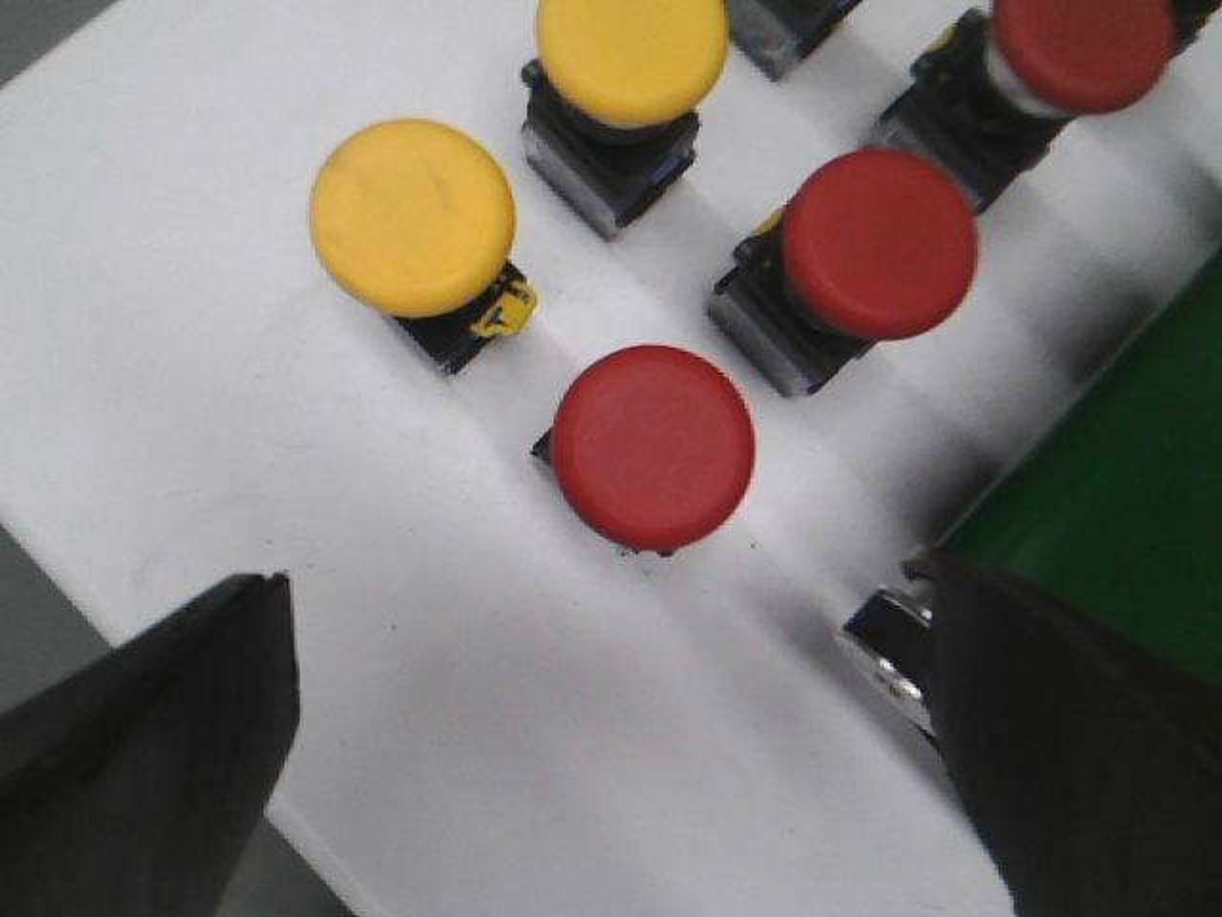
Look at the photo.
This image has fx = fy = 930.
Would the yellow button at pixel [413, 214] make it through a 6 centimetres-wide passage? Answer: Yes
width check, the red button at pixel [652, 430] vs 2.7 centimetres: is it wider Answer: Yes
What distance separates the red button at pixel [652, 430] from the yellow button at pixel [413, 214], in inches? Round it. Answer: ~2 inches
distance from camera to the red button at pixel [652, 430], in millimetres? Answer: ~174 millimetres
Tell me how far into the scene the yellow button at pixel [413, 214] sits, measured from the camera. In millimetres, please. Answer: ~174 millimetres
